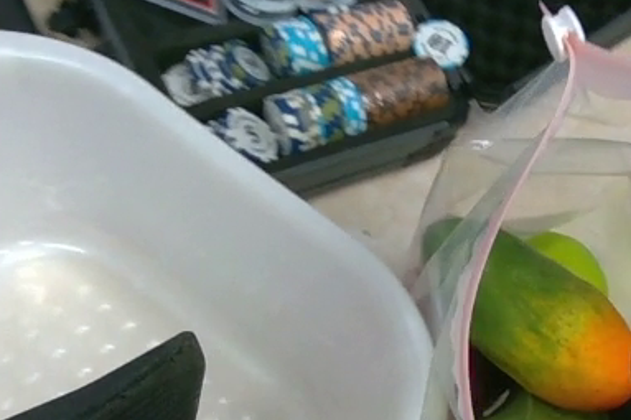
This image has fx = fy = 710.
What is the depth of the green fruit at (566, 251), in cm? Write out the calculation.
Actual size ~ 3.6 cm
Edges: (540, 234), (606, 276)
Apparent size = sqrt((606 - 540)**2 + (276 - 234)**2) = 78 px
Depth = focal length * actual size / apparent size = 710 * 3.6 / 78 = 32.8 cm
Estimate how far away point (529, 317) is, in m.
0.311
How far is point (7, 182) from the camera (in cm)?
36.2
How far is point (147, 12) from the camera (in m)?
0.468
